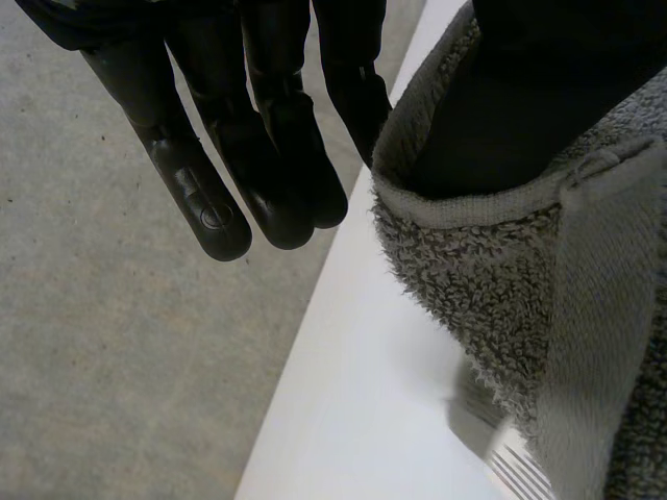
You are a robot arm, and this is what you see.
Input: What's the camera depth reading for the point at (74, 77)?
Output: Roughly 48.4 cm
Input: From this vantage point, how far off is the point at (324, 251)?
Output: Roughly 57.7 cm
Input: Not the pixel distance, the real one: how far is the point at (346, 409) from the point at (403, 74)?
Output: Roughly 47.6 cm
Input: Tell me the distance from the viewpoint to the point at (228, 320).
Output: Roughly 53.6 cm
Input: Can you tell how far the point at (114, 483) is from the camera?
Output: Roughly 49.0 cm
